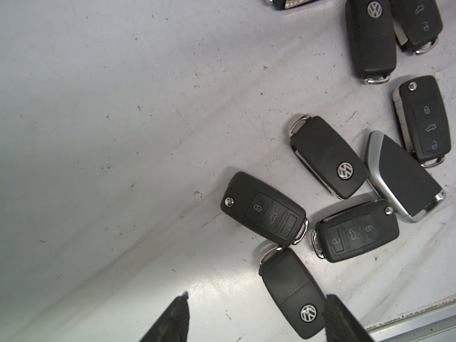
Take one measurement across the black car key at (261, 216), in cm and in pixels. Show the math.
Physical span: about 3.3 cm
Endpoints: (253, 231), (277, 190)
Apparent span = sqrt((277 - 253)^2 + (231 - 190)^2) = 48 px
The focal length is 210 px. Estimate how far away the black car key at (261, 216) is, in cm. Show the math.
Depth = focal length * physical span / apparent span = 210 * 3.3 / 48 = 14.4 cm
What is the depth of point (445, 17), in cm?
18.4
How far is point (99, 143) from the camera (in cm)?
15.7
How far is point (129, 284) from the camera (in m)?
0.161
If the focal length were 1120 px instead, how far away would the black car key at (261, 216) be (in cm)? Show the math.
Depth = focal length * physical span / apparent span = 1120 * 3.3 / 48 = 77.0 cm
